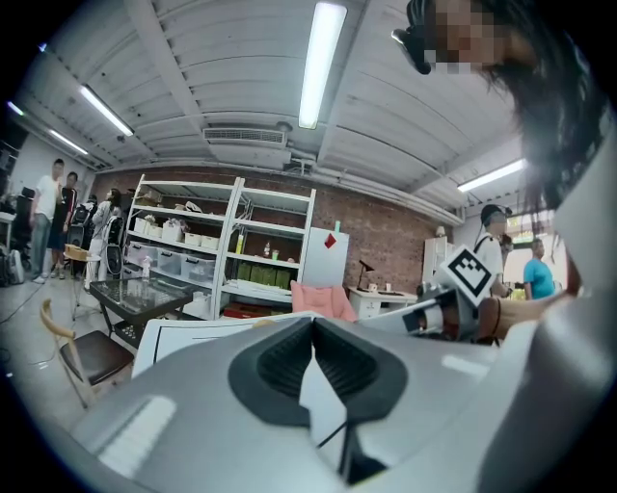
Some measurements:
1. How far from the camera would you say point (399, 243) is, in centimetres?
284.2 cm from the camera.
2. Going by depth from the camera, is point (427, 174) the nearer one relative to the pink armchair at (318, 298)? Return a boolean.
False
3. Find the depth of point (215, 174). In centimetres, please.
About 237.6 cm.
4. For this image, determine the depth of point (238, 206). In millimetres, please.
Roughly 2369 mm from the viewpoint.
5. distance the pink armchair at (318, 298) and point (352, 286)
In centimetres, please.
Somewhere around 125.8 cm.
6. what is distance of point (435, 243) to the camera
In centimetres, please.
259.1 cm.
